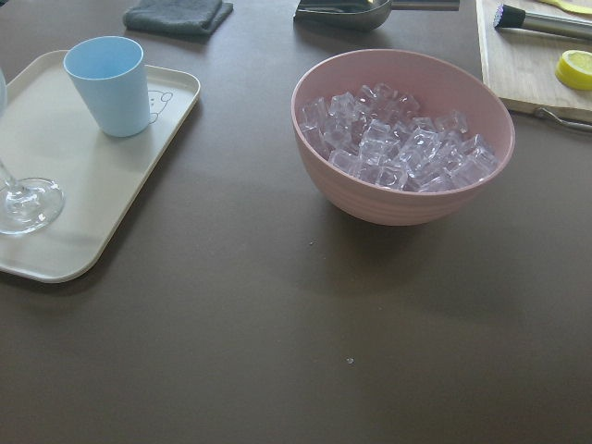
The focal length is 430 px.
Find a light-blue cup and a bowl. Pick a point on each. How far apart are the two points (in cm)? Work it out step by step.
Light-blue cup: pixel (105, 69), depth ≈ 46.4 cm
Bowl: pixel (440, 85), depth ≈ 44.7 cm
Offset across the image ≈ 35.6 cm
Depth offset = 46.4 - 44.7 = 1.7 cm
Straight-line distance = sqrt(offset across the image^2 + depth offset^2) = sqrt(35.6^2 + 1.7^2) = 35.6 cm
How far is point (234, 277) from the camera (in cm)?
38.8
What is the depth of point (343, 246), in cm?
41.4
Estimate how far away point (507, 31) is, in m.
0.637
